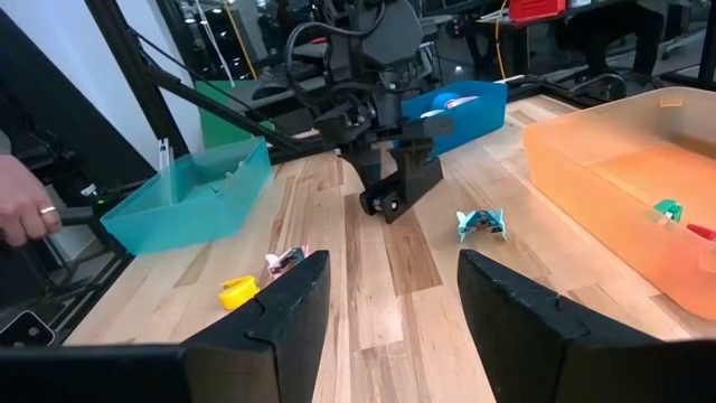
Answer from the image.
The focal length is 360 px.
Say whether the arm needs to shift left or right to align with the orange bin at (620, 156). To bring the tool in line with the orange bin, nudge it right.
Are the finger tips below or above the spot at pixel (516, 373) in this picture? In the picture, the finger tips are above the spot at pixel (516, 373).
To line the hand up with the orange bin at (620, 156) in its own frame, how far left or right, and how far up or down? To line the gripper up with the orange bin at (620, 156) in its own frame, it should move 298 mm right and 44 mm down.
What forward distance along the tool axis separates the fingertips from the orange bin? The fingertips would draw level with the orange bin after a forward move of 333 mm.
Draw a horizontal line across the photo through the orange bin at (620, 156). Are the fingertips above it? No.
